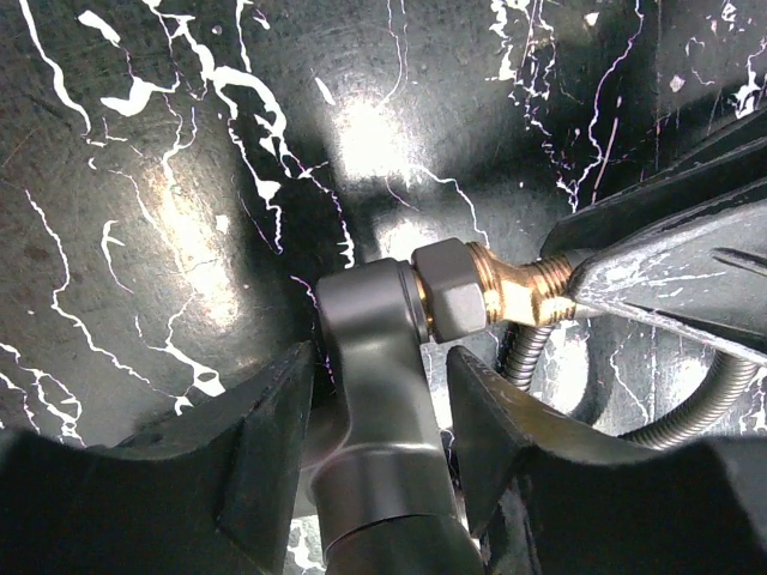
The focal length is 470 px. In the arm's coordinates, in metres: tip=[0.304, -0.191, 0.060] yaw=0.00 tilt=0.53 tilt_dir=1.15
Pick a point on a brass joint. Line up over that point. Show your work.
Brass joint: pixel (523, 294)
Where the gripper would land: (379, 352)
Gap right in the picture ≈ 0.040 m
Gap up in the picture ≈ 0.023 m
Picture right, in the arm's axes = (cos(yaw), sin(yaw)) = (cos(0.00), sin(0.00)) = (1.000, 0.000)
Picture up, in the arm's axes = (-sin(yaw), cos(yaw)) = (0.000, 1.000)
Move = gap right × picture right + gap up × picture up = 0.040 × (1.000, 0.000) + 0.023 × (0.000, 1.000) = (0.040, 0.023) m
Target = tip + move = (0.304, -0.191) + (0.040, 0.023) = (0.344, -0.168) m
Distance to move = √(0.040² + 0.023²) = 0.046 m
Lined up before the move (within 0.02 m)? 0.046 ≥ 0.02, so no
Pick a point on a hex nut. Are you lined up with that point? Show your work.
Hex nut: pixel (444, 264)
Where the gripper would land: (379, 352)
Gap right in the picture ≈ 0.018 m
Gap up in the picture ≈ 0.031 m
Picture right, in the arm's axes = (cos(yaw), sin(yaw)) = (cos(0.00), sin(0.00)) = (1.000, 0.000)
Picture up, in the arm's axes = (-sin(yaw), cos(yaw)) = (0.000, 1.000)
Move = gap right × picture right + gap up × picture up = 0.018 × (1.000, 0.000) + 0.031 × (0.000, 1.000) = (0.018, 0.031) m
Target = tip + move = (0.304, -0.191) + (0.018, 0.031) = (0.322, -0.160) m
Distance to move = √(0.018² + 0.031²) = 0.036 m
Lined up (within 0.02 m)? 0.036 ≥ 0.02, so no
